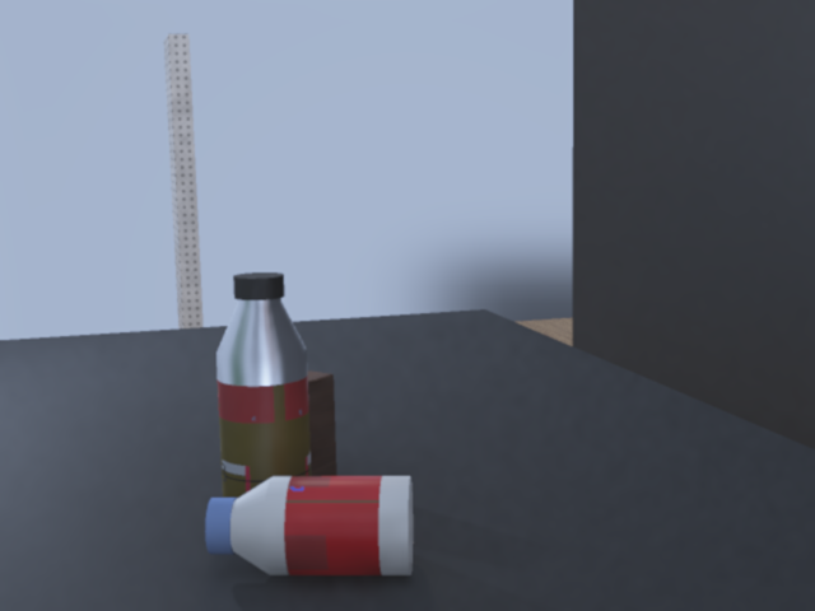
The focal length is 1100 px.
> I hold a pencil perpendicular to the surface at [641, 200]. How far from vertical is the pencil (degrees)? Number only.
90
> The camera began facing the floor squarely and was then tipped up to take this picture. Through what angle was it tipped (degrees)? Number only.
81
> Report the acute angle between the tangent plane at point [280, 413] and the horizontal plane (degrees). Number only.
90
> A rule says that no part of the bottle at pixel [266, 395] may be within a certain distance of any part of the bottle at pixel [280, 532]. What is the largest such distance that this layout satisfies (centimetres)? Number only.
3
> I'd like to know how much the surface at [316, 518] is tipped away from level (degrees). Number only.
62
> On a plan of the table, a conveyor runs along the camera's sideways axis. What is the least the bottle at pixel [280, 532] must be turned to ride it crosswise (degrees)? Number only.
87
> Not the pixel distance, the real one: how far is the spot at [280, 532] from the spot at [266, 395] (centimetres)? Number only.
10
